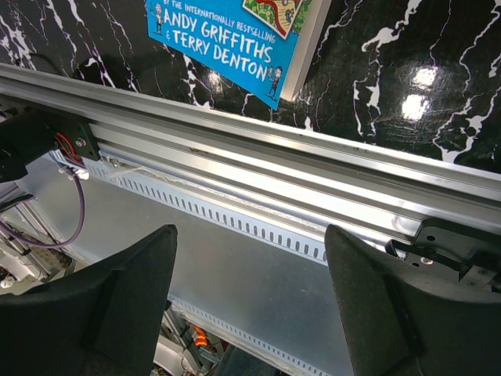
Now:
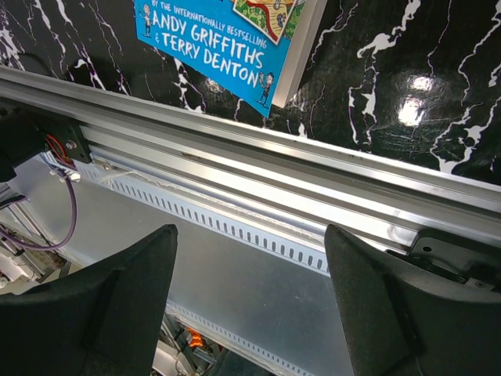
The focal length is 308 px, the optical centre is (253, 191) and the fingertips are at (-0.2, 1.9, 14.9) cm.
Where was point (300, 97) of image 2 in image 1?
[307, 91]
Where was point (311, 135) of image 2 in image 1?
[317, 129]
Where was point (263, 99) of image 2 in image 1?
[272, 92]
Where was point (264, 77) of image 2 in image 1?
[272, 71]
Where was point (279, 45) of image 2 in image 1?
[287, 39]
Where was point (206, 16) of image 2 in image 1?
[216, 13]
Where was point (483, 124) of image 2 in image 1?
[484, 113]
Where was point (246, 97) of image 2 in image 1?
[255, 91]
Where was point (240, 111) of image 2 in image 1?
[248, 106]
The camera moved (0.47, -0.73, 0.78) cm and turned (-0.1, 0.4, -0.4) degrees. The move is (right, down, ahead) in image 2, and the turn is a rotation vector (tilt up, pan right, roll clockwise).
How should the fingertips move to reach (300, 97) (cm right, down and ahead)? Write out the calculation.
In image 1: (307, 91)
Lens distortion: small
Without the rotation = (307, 91) rotated by (0.1, -0.4, 0.4) degrees = (306, 91)
Shift in x = 306 - 300 = 6 px, too small to triangulate
Estimated depth ≈ 22.8 cm
Right of the camera = (x - centre x) * depth / focal length = (300 - 253) * 22.8 / 308 = 3.5 cm
Down from the camera = (y - centre y) * depth / focal length = (97 - 191) * 22.8 / 308 = -7.0 cm
From the fingertips = (right, down, depth) - fingertips = (3.5, -7.0, 22.8) - (-0.2, 1.9, 14.9) = (3.7, -8.9, 7.9) cm
Between the fingers? no
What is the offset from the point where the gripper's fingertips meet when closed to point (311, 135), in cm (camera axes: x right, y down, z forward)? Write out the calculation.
In image 1: (317, 129)
Lens distortion: small
Without the rotation = (317, 129) rotated by (0.1, -0.4, 0.4) degrees = (315, 129)
Shift in y = 129 - 135 = -6 px, too small to triangulate
Estimated depth ≈ 24.4 cm
Right of the camera = (x - centre x) * depth / focal length = (311 - 253) * 24.4 / 308 = 4.6 cm
Down from the camera = (y - centre y) * depth / focal length = (135 - 191) * 24.4 / 308 = -4.4 cm
From the fingertips = (right, down, depth) - fingertips = (4.6, -4.4, 24.4) - (-0.2, 1.9, 14.9) = (4.8, -6.3, 9.5) cm
Between the fingers? no
